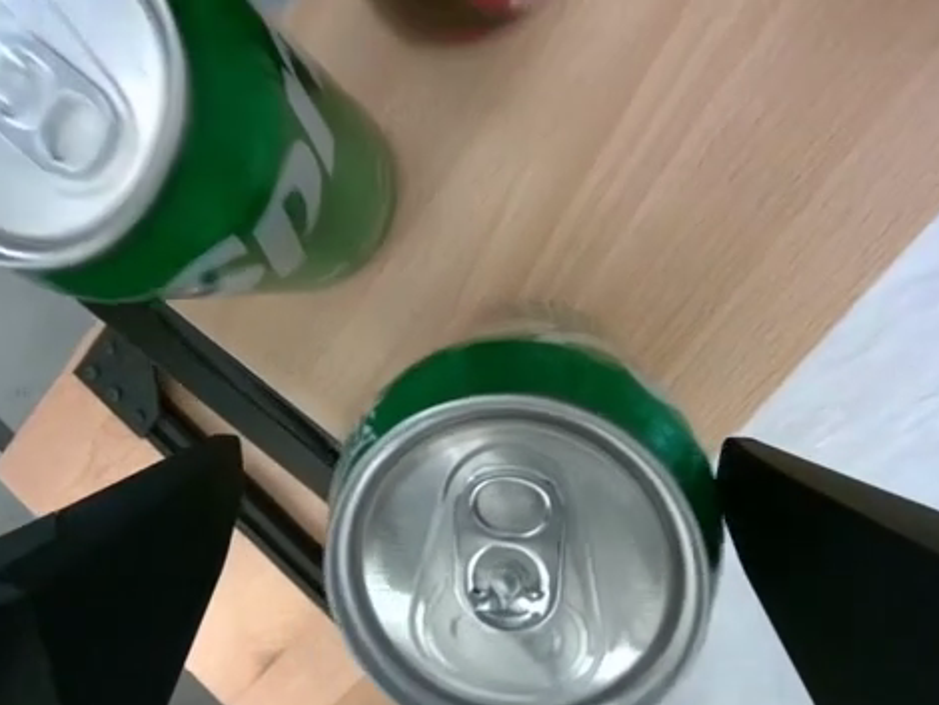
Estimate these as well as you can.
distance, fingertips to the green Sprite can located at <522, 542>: 22mm
